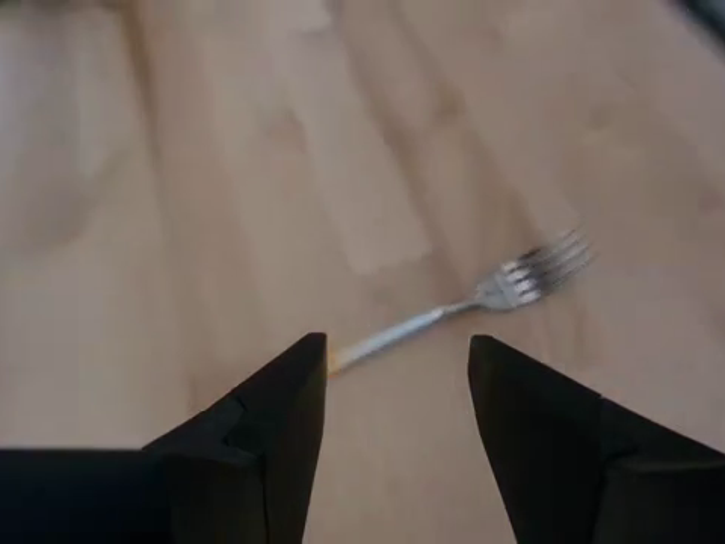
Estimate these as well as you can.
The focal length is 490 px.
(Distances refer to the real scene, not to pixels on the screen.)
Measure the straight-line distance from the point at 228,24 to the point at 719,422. Roughly 0.361 m.
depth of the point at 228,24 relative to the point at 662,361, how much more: I'd say 0.134 m.
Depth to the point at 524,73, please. 0.285 m.
